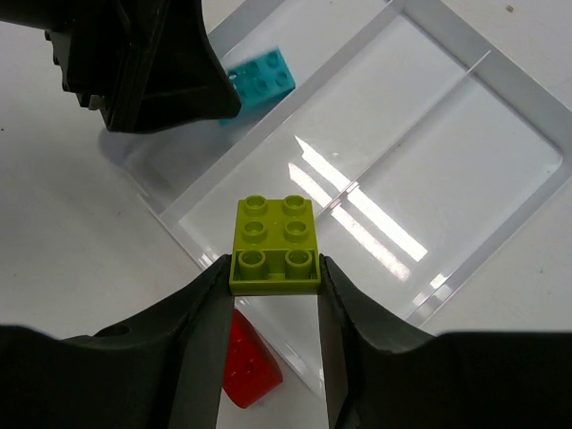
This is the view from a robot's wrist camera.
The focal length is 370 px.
Prompt: Need to know the nearer one: the cyan brick at (261, 77) or the lime brick at (276, 242).
Response: lime brick

Prompt: How far away does the red brick at (246, 365) sit from the point where this was shot? I need it in cm. Number only.
Response: 24.9

Prompt: I need to know which is nearer the camera, the point at (138, 334) or the point at (65, 123).
Response: point at (138, 334)

Prompt: What's the front-to-back distance from the point at (105, 109) to the point at (425, 114), relative to the camera? I need it in cm. Number only.
Response: 11.3

